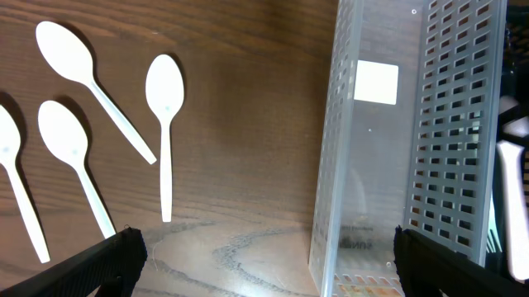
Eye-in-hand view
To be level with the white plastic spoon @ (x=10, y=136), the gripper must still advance 17 centimeters.
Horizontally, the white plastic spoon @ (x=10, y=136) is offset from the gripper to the left.
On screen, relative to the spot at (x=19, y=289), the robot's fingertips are higher.
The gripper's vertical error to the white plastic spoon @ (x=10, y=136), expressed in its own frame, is 3 centimeters down.
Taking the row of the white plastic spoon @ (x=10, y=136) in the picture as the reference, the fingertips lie below it.
